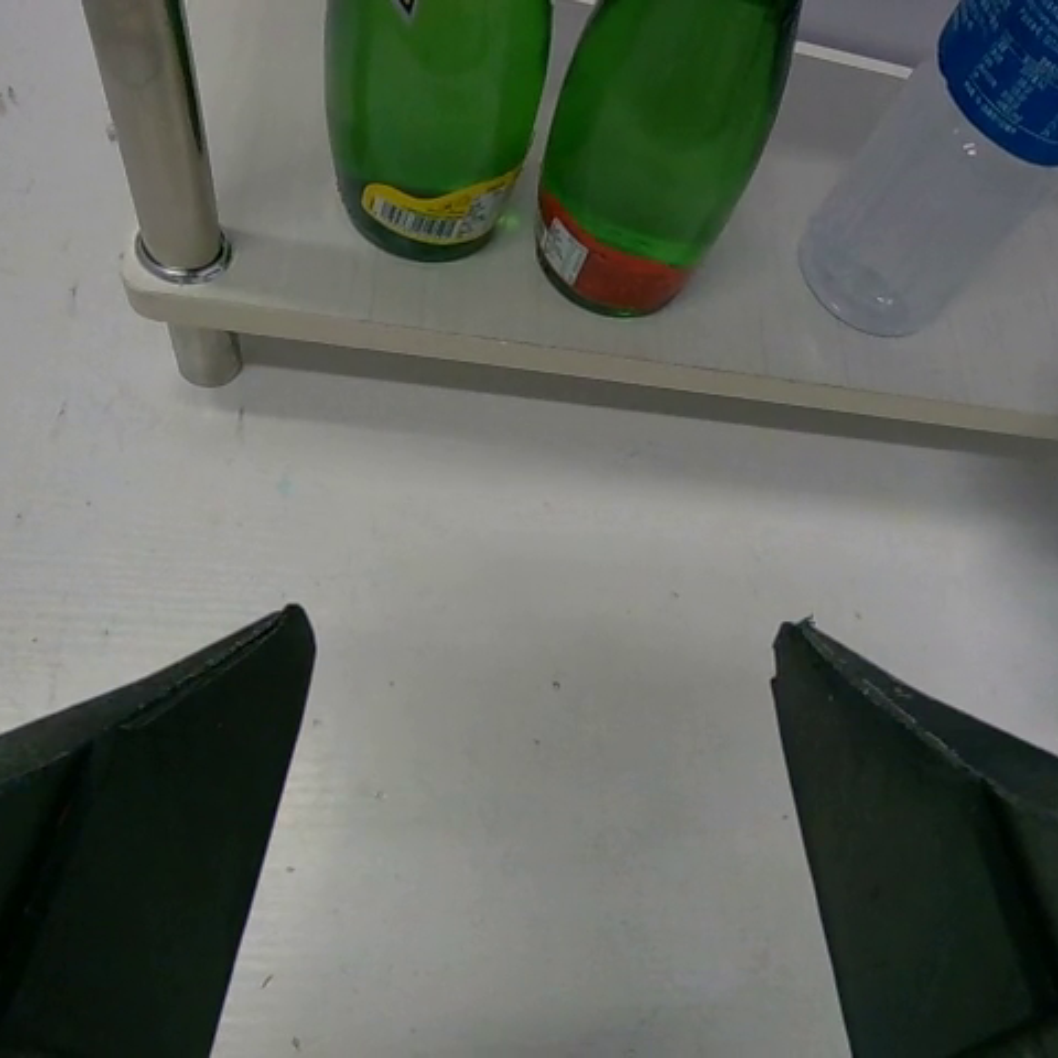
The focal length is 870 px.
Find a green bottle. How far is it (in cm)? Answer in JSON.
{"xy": [433, 78], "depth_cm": 24.6}
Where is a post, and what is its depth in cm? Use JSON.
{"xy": [139, 34], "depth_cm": 21.4}
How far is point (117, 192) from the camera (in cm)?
37.1
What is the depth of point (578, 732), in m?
0.32
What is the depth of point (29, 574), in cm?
30.0
